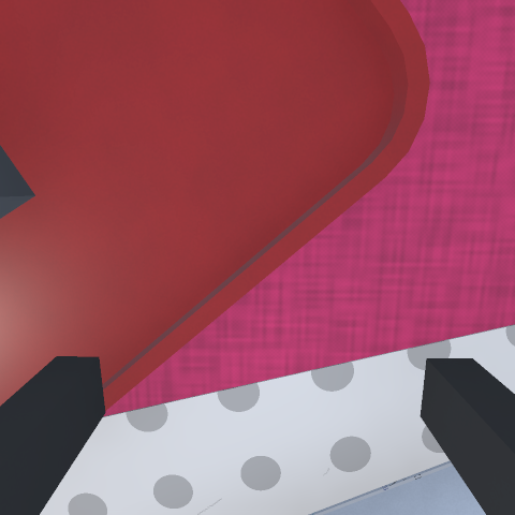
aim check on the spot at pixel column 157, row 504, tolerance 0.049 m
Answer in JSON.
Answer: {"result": false}
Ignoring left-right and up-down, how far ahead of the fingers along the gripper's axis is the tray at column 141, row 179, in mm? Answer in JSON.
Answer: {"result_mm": 17}
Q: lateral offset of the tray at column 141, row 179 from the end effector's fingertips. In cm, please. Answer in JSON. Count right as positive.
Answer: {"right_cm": -4.0}
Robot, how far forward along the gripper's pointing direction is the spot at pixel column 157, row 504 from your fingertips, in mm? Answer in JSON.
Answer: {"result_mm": 16}
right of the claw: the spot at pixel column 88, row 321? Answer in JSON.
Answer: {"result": false}
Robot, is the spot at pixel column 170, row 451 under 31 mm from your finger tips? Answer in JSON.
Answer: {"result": false}
